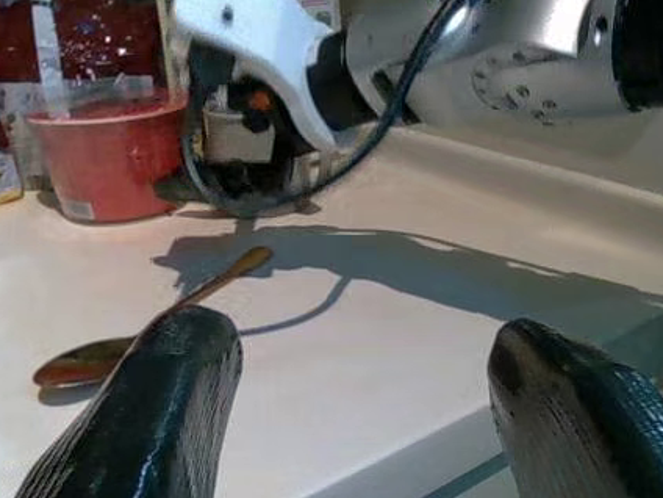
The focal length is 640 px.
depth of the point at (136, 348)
Estimated at 8.2 centimetres.

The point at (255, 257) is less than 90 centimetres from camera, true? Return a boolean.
true

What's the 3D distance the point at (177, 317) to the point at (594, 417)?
roughly 5.6 centimetres

